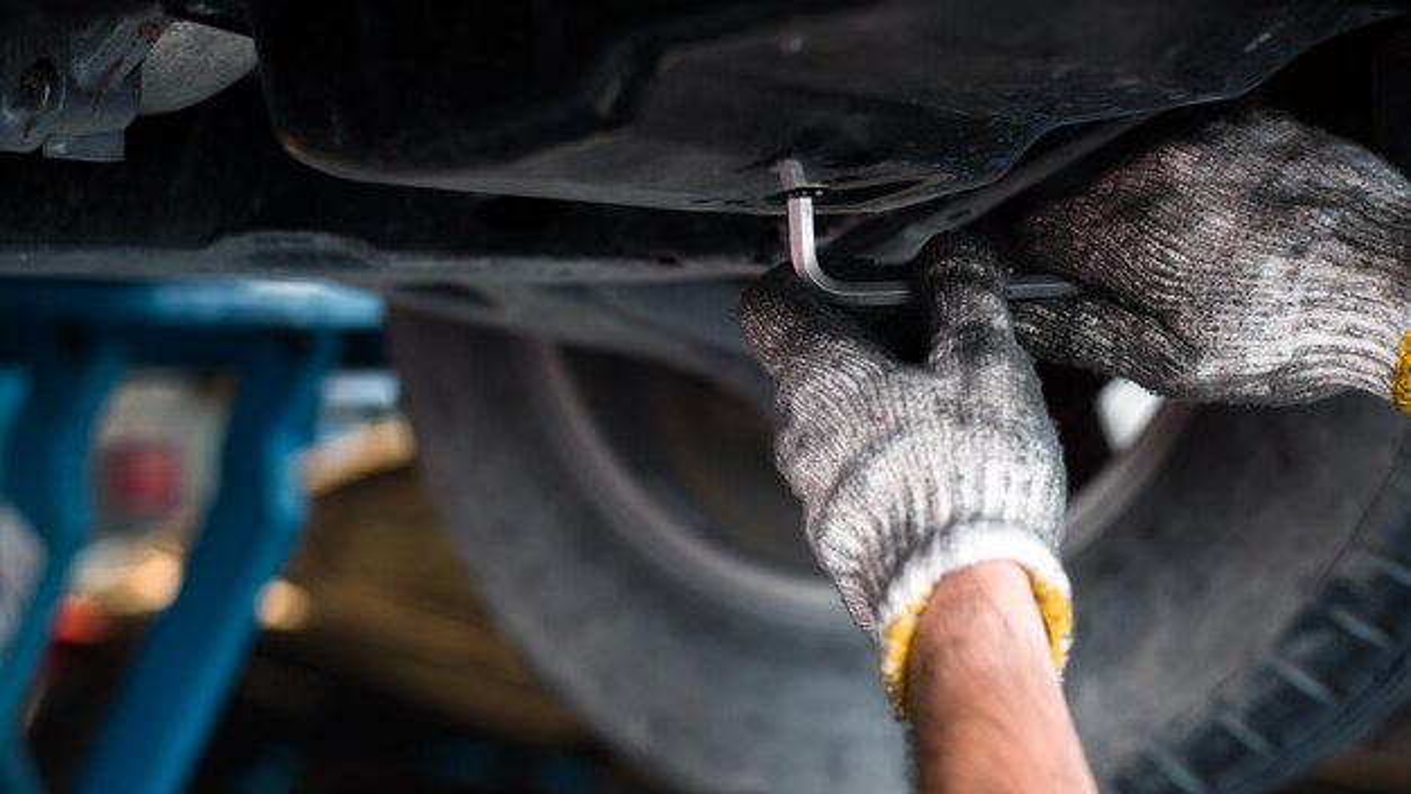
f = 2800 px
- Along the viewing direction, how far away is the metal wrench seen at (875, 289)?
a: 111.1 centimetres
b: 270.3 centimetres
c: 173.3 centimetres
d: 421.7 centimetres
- a
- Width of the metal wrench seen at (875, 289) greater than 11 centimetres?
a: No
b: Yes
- a
